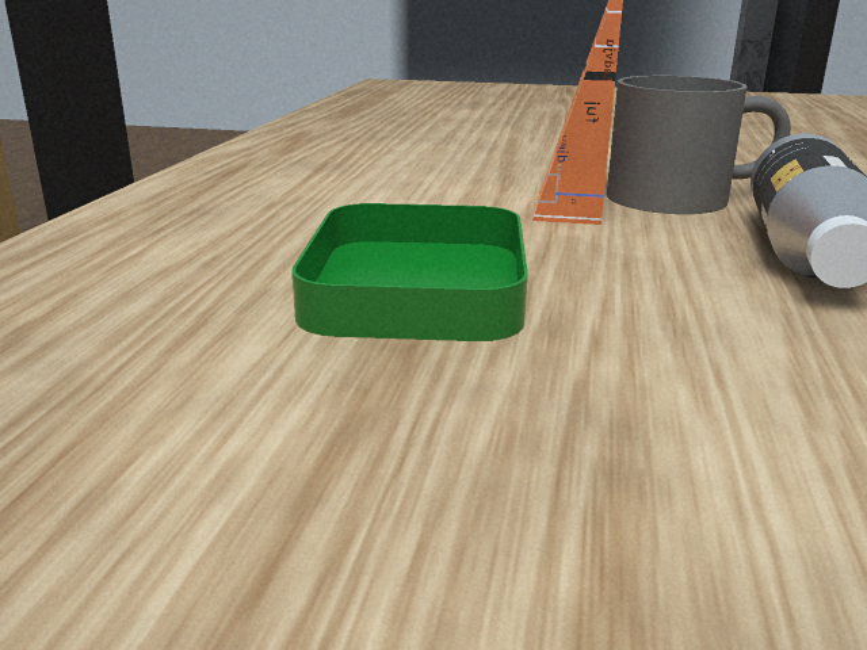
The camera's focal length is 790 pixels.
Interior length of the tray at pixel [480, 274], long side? 12 centimetres.
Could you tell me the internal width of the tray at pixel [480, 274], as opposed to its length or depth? 10 centimetres.
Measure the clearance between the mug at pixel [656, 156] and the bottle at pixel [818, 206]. 2 centimetres.
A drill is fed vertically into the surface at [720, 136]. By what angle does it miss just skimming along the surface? 0°.
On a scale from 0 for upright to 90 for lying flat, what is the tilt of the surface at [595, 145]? 0°.
